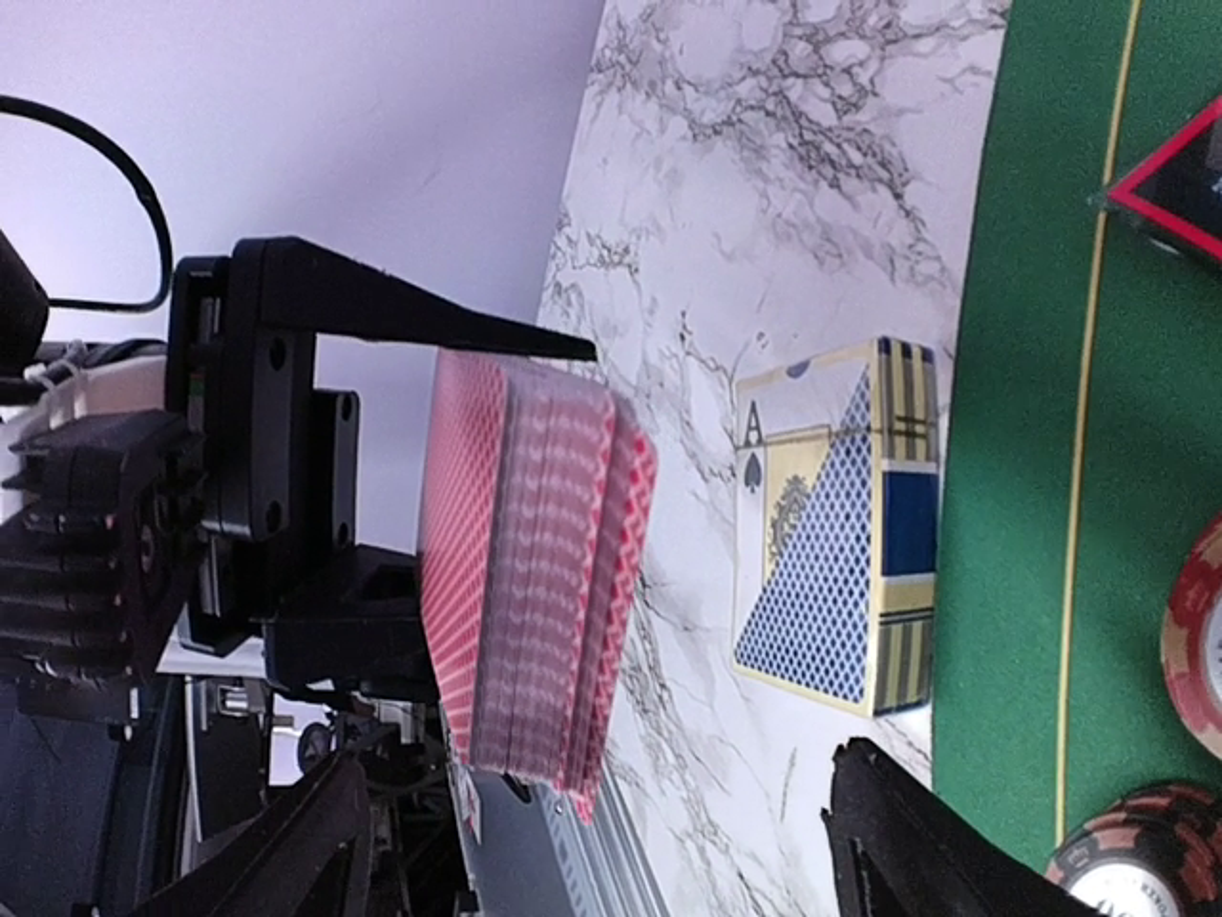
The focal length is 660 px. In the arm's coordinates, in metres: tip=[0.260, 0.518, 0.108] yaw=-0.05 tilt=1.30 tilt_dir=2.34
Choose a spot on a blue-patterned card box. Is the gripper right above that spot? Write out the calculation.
Blue-patterned card box: pixel (841, 545)
Going straight down, the gripper lands at: (603, 787)
Gap right in the picture ≈ -0.024 m, after correcting for the viewing angle (in raw pixels, the point is right of the landing spot)
Gap up in the picture ≈ 0.043 m
Picture right, in the arm's axes = (cos(yaw), sin(yaw)) = (cos(-0.05), sin(-0.05)) = (0.999, -0.050)
Picture up, in the arm's axes = (-sin(yaw), cos(yaw)) = (0.050, 0.999)
Move = gap right * picture right + gap up * picture up = -0.024 * (0.999, -0.050) + 0.043 * (0.050, 0.999) = (-0.022, 0.044) m
New position = tip + move = (0.260, 0.518) + (-0.022, 0.044) = (0.238, 0.562) m
Distance to move = sqrt((-0.022)^2 + 0.044^2) = 0.049 m
Lined up (within 0.02 m)? 0.049 >= 0.02, so no
